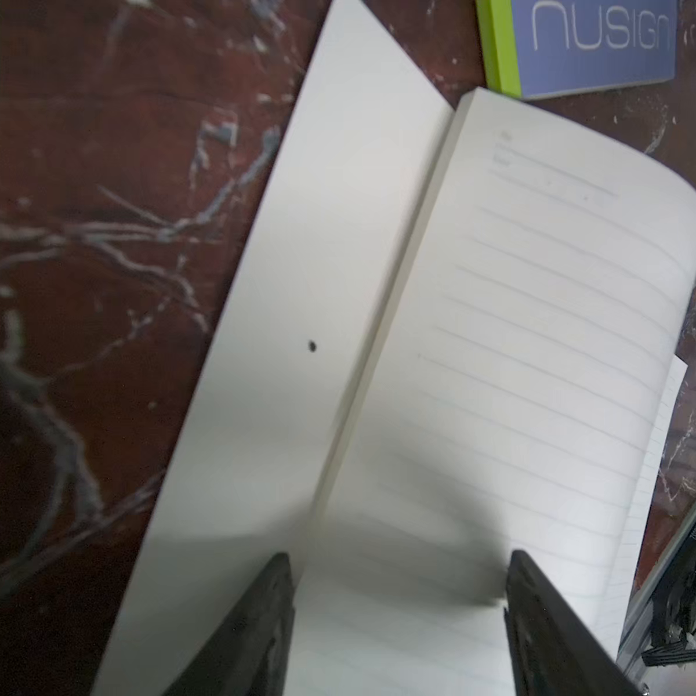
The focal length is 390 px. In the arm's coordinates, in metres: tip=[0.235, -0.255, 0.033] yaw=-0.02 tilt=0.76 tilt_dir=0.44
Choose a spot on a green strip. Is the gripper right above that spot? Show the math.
Green strip: pixel (494, 27)
Going straight down, the gripper lands at: (397, 566)
Error right in the image ≈ 0.048 m
Error up in the image ≈ 0.133 m
Image right, in the arm's axes = (cos(yaw), sin(yaw)) = (cos(-0.02), sin(-0.02)) = (1.000, -0.020)
Image up, in the arm's axes = (-sin(yaw), cos(yaw)) = (0.020, 1.000)
Move = error right · image right + error up · image up = 0.048 · (1.000, -0.020) + 0.133 · (0.020, 1.000) = (0.051, 0.132) m
Target = tip + move = (0.235, -0.255) + (0.051, 0.132) = (0.286, -0.123) m
Distance to move = √(0.051² + 0.132²) = 0.142 m
Lined up (within 0.02 m)? 0.142 ≥ 0.02, so no
